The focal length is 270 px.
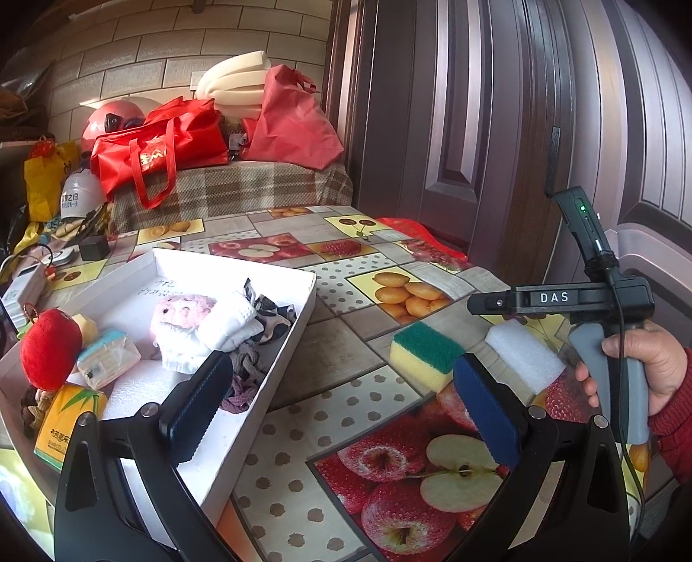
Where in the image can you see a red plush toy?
(50,348)

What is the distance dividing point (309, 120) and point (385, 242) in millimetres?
454

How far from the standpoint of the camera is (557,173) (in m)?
0.345

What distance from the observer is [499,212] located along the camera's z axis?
1.945 ft

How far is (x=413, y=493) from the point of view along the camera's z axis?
12.1 centimetres

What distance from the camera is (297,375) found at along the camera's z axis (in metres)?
0.209

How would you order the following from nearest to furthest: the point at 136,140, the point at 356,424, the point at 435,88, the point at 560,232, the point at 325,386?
the point at 356,424, the point at 325,386, the point at 560,232, the point at 136,140, the point at 435,88

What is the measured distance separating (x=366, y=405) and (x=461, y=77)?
0.887 m

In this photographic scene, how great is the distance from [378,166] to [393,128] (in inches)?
6.01

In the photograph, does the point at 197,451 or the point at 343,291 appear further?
the point at 343,291

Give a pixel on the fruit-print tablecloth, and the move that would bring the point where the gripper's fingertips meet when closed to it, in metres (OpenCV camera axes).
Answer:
[346, 337], offset (0.004, 0.020, 0.131)

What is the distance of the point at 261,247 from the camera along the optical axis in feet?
1.453

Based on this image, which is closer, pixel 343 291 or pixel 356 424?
pixel 356 424

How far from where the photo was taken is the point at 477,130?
23.46 inches

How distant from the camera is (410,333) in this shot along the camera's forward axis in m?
0.225

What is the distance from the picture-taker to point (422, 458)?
144 mm

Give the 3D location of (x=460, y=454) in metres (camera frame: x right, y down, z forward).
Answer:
(0.083, 0.121, 0.145)

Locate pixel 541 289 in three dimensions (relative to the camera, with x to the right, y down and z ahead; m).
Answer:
(0.140, 0.005, 0.149)

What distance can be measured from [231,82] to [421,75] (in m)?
0.632
